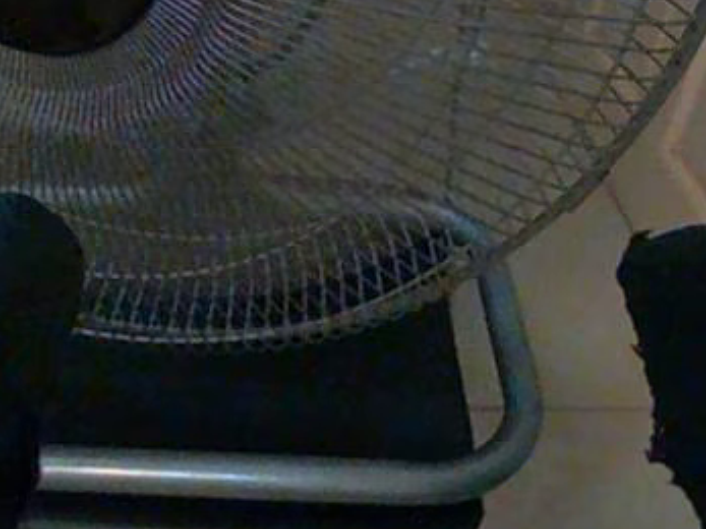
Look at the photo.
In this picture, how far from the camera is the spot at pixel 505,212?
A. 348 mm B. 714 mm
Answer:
A
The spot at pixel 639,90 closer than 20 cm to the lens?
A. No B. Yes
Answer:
A
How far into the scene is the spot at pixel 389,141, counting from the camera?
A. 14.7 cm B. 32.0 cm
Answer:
B
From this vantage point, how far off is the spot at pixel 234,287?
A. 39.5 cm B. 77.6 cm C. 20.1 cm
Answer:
A
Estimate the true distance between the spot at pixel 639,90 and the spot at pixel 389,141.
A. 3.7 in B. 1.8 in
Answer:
A
